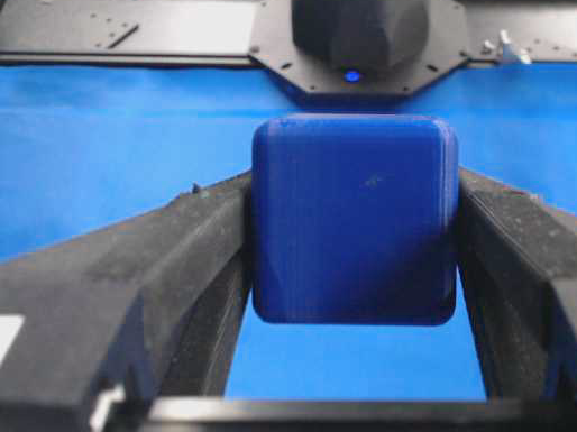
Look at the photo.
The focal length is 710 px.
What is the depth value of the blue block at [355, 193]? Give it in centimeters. 14.3 centimeters
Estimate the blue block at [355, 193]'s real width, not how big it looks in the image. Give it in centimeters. 4.0 centimeters
